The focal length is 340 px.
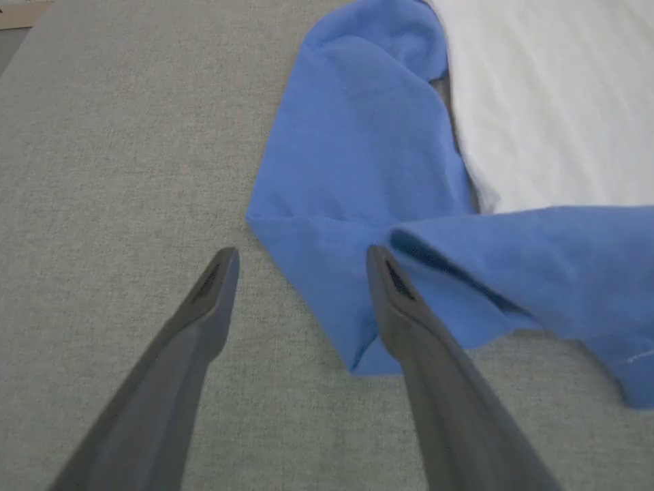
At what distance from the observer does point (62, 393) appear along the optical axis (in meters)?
0.153

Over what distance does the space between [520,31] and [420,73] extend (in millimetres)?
90

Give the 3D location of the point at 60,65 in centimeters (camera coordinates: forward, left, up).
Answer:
(25.1, 22.8, 15.5)

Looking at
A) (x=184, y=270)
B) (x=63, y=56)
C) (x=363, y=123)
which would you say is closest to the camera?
(x=184, y=270)

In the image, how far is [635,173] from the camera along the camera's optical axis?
197mm

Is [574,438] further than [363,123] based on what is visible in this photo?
No

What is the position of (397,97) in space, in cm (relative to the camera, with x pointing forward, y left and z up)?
(20.3, -4.2, 9.0)

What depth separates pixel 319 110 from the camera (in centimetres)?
21.1

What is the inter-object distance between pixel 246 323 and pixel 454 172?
0.455 feet

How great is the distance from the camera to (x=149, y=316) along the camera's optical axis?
167 millimetres

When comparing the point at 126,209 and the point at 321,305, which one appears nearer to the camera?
the point at 321,305

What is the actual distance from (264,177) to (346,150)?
52 mm

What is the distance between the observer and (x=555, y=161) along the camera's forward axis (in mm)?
199

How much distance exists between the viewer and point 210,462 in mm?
147

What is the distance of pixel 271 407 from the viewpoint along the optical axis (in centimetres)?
15.6

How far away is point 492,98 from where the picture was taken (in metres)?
0.216

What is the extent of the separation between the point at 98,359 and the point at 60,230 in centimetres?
8.6
